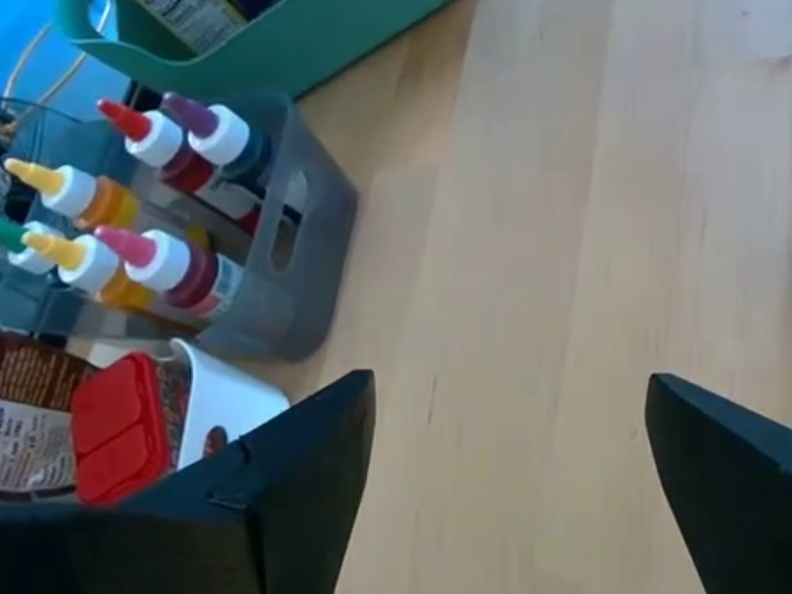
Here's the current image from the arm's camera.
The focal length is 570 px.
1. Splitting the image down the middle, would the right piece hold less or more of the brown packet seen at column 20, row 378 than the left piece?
less
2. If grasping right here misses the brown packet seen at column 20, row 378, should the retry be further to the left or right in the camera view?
left
